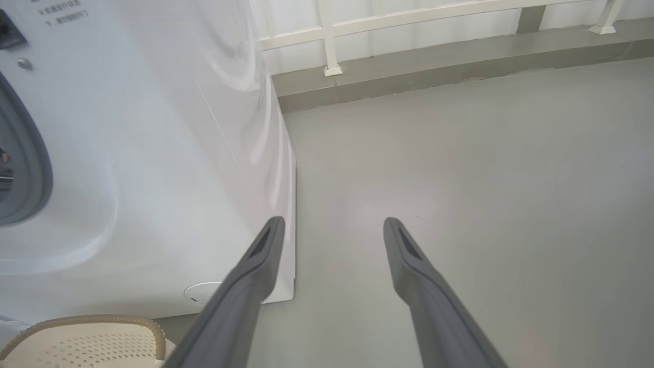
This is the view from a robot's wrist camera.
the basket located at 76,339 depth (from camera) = 34.7 centimetres
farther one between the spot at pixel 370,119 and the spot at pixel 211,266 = the spot at pixel 370,119
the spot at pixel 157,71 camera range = 16.2 centimetres
